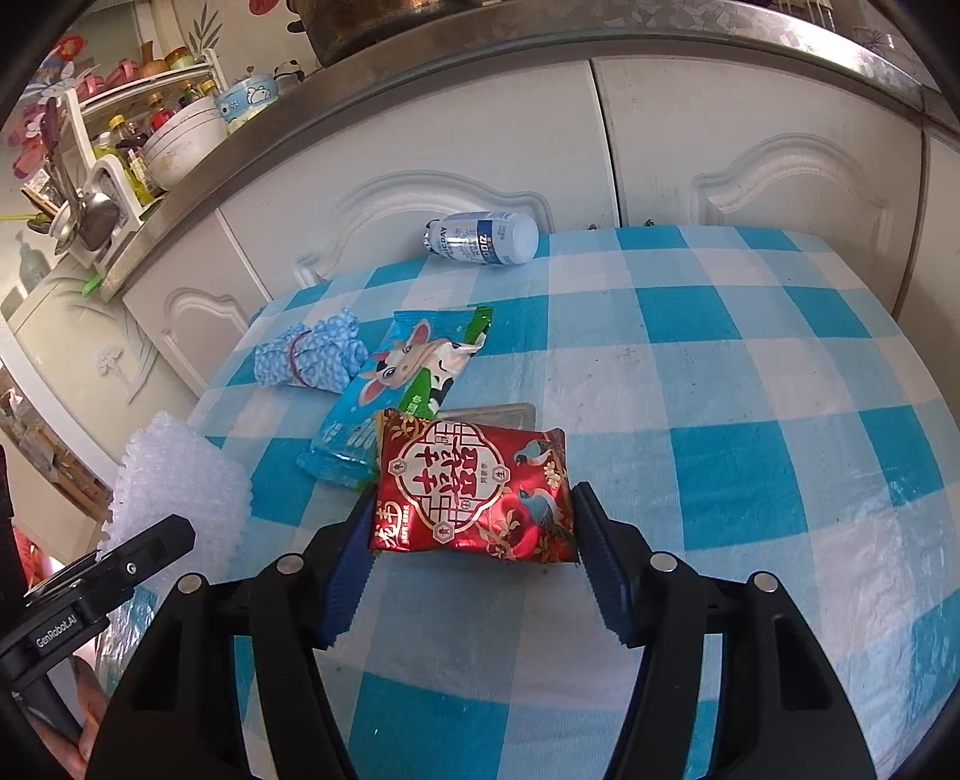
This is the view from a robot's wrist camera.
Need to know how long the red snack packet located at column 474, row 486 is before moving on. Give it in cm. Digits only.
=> 6.1
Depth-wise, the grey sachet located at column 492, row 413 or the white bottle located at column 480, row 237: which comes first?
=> grey sachet
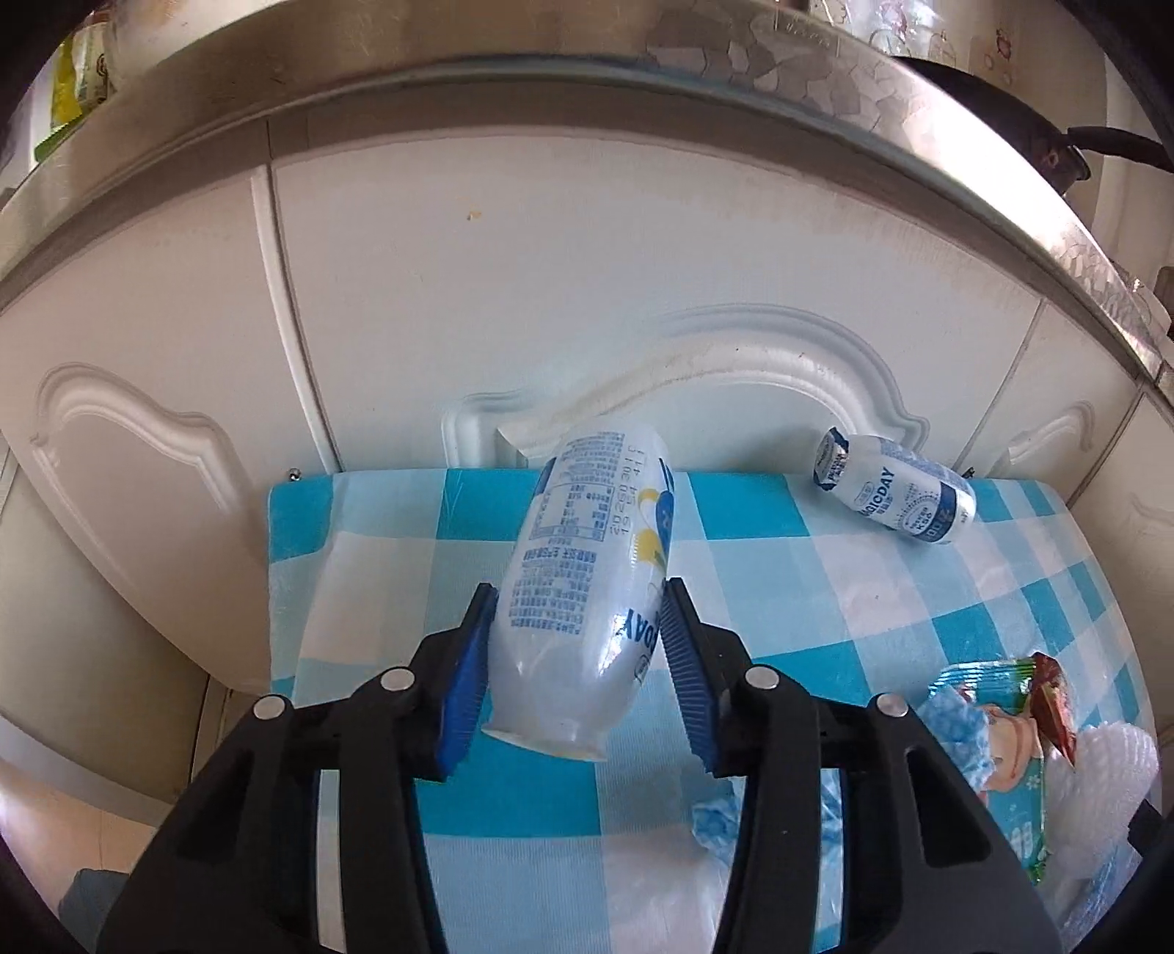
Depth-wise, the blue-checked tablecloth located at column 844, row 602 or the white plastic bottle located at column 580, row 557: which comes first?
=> white plastic bottle
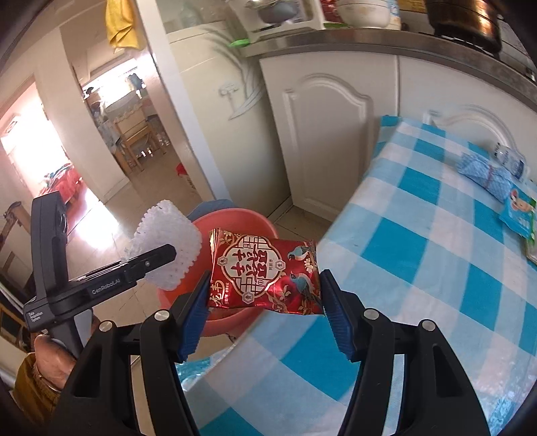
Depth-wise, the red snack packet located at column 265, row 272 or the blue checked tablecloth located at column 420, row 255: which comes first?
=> red snack packet
